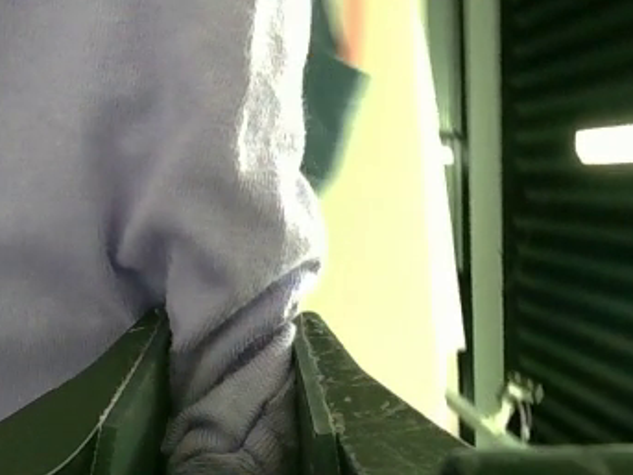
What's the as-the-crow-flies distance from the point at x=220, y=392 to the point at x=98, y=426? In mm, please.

Roughly 31 millimeters.

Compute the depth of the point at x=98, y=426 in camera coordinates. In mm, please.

Roughly 83 millimeters.

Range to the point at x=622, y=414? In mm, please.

Roughly 3214 millimeters.

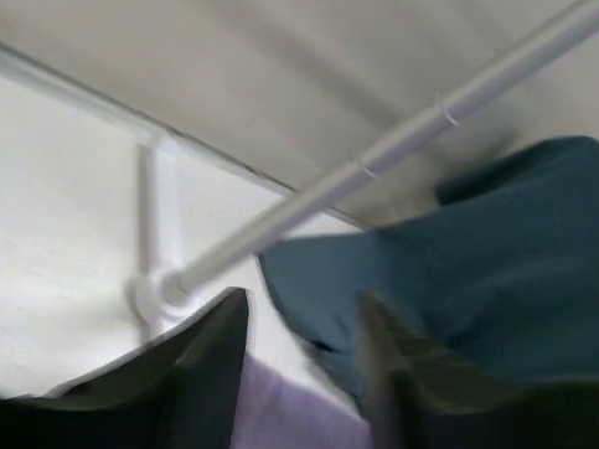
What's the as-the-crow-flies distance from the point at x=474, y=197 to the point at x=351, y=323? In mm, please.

Roughly 285 millimeters.

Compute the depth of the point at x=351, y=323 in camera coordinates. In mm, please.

Roughly 623 millimeters.

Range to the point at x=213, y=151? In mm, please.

Roughly 641 millimeters.

